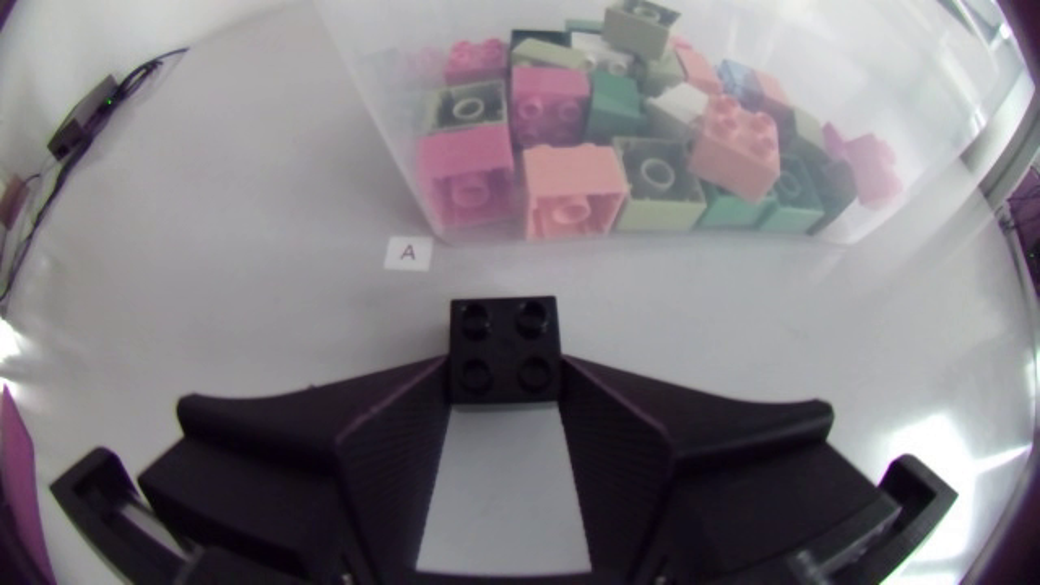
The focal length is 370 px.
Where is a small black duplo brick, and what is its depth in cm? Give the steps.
Position in the image: (506, 345)
Edges: (449, 352), (559, 348)
Apparent size = √((559 - 449)² + (352 - 348)²) = 110 px
Physical size ≈ 3.1 cm
Depth = focal length × physical size / apparent size = 370 × 3.1 / 110 = 10.4 cm
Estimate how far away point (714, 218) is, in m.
0.13
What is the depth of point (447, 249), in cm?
13.8
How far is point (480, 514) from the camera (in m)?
0.09
